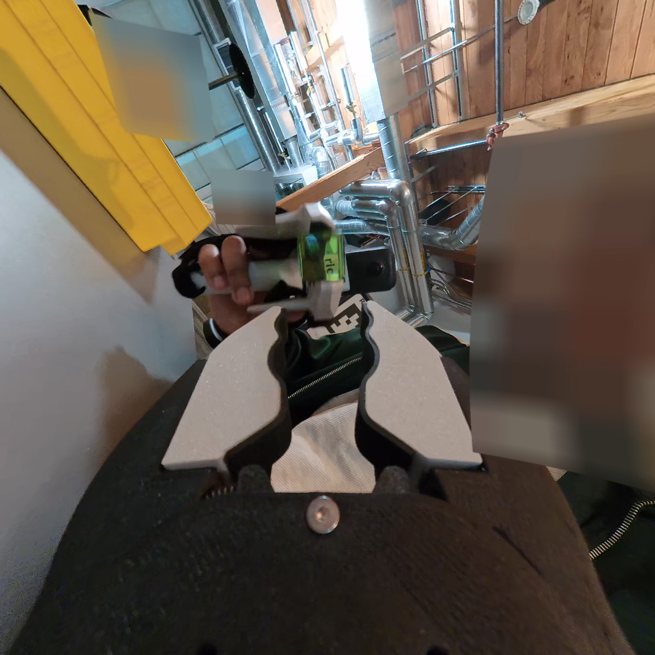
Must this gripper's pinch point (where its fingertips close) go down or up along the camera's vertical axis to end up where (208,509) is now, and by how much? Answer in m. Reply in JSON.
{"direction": "down", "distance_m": 0.043}

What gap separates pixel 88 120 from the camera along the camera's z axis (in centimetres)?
29.2

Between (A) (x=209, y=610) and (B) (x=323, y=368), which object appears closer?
(A) (x=209, y=610)

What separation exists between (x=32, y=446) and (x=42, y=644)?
8.1 centimetres

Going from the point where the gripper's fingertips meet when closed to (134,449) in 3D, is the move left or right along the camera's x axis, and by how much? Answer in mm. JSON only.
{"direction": "left", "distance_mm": 44}

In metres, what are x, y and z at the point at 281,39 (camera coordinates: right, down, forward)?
(-0.610, -3.802, 3.626)

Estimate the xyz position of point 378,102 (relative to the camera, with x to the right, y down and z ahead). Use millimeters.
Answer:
(435, -1935, 2360)

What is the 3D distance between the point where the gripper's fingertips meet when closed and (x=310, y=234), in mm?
41

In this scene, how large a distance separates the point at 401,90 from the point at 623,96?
150.7 cm

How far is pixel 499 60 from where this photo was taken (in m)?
1.691

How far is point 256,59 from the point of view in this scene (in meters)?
4.172

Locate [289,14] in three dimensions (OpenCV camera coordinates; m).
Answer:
(-0.544, -4.438, 3.892)

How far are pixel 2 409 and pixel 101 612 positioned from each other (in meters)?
0.094

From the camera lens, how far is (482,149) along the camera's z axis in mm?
2690

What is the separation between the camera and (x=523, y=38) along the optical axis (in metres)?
2.008

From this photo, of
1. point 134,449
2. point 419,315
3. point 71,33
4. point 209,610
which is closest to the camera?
point 209,610

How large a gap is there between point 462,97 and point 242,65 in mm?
2082

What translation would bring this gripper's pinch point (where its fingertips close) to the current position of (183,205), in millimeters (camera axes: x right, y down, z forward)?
(-186, -150, 215)

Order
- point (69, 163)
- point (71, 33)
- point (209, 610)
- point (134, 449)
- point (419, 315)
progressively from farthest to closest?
point (419, 315) → point (69, 163) → point (71, 33) → point (134, 449) → point (209, 610)

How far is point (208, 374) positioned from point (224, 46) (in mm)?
5985

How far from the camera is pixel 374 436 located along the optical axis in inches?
2.76

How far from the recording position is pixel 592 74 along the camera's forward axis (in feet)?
5.978

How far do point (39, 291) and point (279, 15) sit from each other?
5291 mm

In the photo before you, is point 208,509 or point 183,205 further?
point 183,205

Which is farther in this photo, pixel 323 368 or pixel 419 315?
pixel 419 315

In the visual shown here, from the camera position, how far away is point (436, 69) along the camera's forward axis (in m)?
2.652

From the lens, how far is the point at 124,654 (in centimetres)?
3.6
